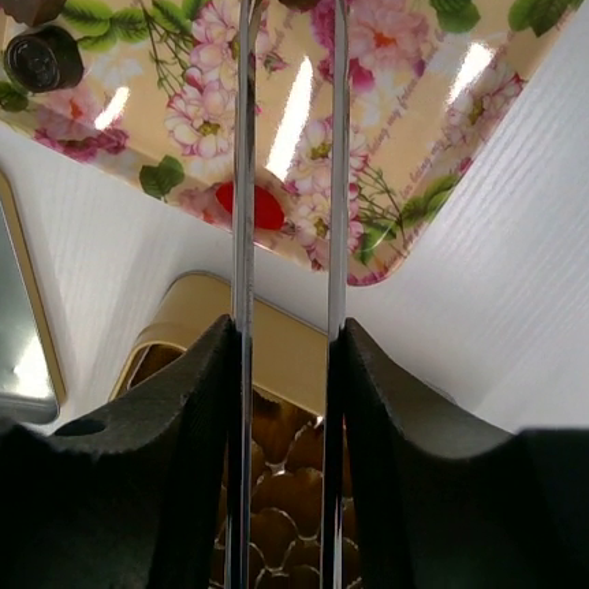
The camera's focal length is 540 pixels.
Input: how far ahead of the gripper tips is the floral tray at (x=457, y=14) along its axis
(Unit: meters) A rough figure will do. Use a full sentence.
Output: Ignoring sideways offset, the floral tray at (x=457, y=14) is ahead of the fingertips along the approach axis by 0.12 meters.
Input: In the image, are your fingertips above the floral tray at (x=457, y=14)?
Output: No.
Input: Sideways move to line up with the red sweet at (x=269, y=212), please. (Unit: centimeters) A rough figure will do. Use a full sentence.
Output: Laterally, the red sweet at (x=269, y=212) lies away from the gripper tips by 1 centimeter to the left.
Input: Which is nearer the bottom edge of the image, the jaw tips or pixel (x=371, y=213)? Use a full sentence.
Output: The jaw tips are closer to the bottom edge than pixel (x=371, y=213).
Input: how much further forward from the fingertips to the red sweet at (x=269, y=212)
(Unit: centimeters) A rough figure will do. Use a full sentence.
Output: The remaining forward travel before the fingers are even with the red sweet at (x=269, y=212) is 9 centimeters.
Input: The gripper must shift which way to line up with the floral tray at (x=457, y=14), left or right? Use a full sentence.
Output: To grasp the floral tray at (x=457, y=14), the jaws have to slide right.
